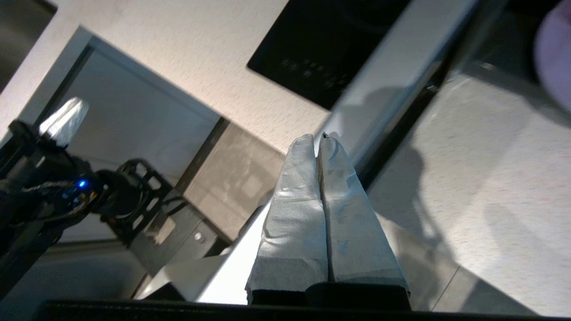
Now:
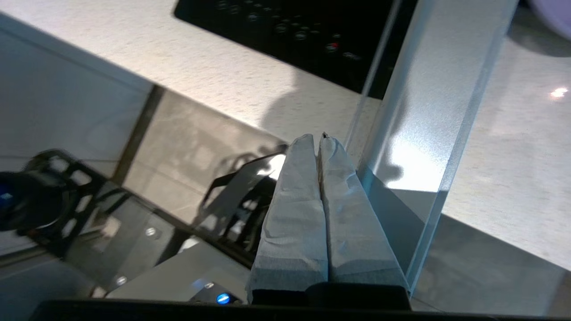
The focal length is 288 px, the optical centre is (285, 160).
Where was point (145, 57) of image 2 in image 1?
[220, 96]
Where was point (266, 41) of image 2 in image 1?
[316, 93]
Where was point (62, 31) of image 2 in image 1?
[166, 72]
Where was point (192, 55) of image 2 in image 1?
[255, 98]
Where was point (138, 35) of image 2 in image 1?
[218, 80]
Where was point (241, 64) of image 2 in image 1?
[292, 109]
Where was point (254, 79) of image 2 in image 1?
[301, 122]
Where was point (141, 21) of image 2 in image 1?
[222, 69]
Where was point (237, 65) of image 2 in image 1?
[289, 109]
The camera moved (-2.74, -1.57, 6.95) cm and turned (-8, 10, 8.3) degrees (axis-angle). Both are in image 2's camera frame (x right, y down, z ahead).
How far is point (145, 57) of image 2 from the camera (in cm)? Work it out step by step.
Match in image 1: (220, 96)
Lens distortion: small
Corrected for the turn = (220, 96) rotated by (8, -10, -8.3) degrees = (148, 62)
Disparity in y = 62 - 57 = 5 px, too small to triangulate
Estimated depth ≈ 41.9 cm
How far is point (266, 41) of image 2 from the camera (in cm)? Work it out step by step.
Match in image 1: (316, 93)
Lens distortion: small
Corrected for the turn = (316, 93) rotated by (8, -10, -8.3) degrees = (252, 49)
Disparity in x = 252 - 266 = -14 px
Pixels from centre = 252 - 285 = -33 px
Depth = (focal length × move right - pixels from centre × move ahead) / disparity = (288 × (-2.74) - (-33) × 6.95) / (-14) = (-789.12 - (-229.35)) / (-14) = -559.77 / (-14) = 40.0 cm
